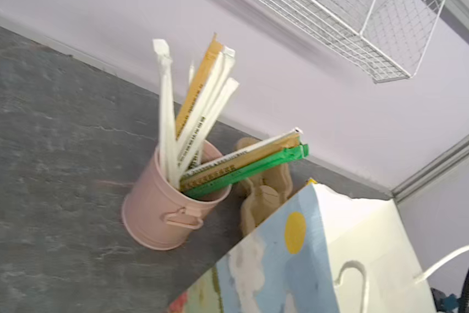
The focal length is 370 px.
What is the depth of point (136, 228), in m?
0.454
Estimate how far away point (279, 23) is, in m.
0.605
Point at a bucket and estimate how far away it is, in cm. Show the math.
Position in the image: (162, 214)
Opposite edges: (135, 183), (202, 225)
Apparent size = √((202 - 135)² + (225 - 183)²) = 79 px
Physical size ≈ 9.0 cm
Distance from the camera = focal length × physical size / apparent size = 370 × 9.0 / 79 = 42.2 cm
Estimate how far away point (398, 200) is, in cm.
101.9
